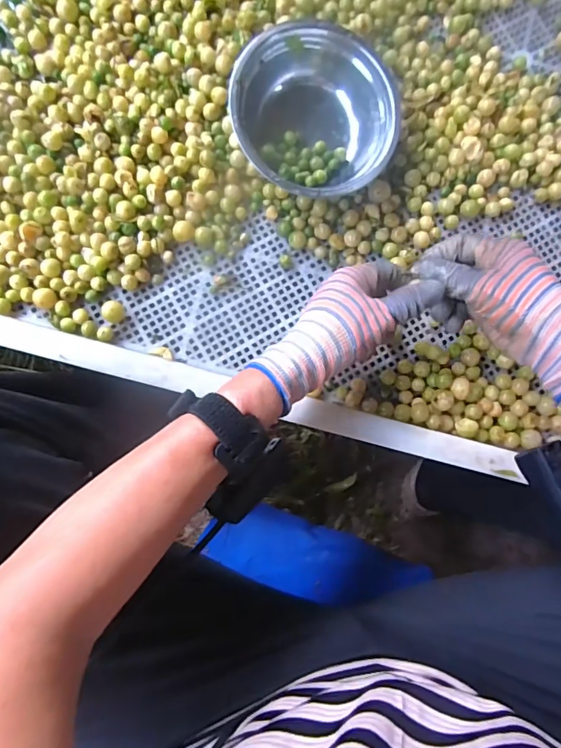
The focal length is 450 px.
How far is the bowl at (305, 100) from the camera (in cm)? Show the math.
Endpoints: (314, 21), (314, 198)
True size ≈ 16.3 cm
Size in the image = 198 - 21 = 177 px
Depth = focal length · true size / size in the image = 450 · 16.3 / 177 = 41.4 cm
